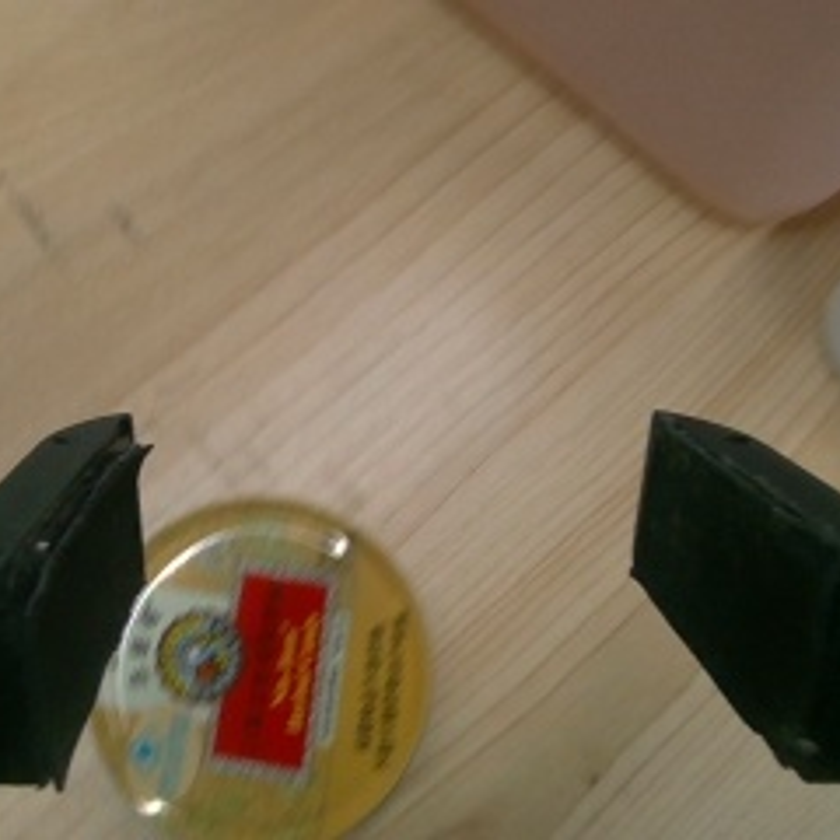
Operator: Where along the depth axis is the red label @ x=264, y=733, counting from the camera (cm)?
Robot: 14.7 centimetres
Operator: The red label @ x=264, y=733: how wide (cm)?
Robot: 1.5 centimetres
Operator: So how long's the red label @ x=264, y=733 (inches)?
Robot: 1.4 inches
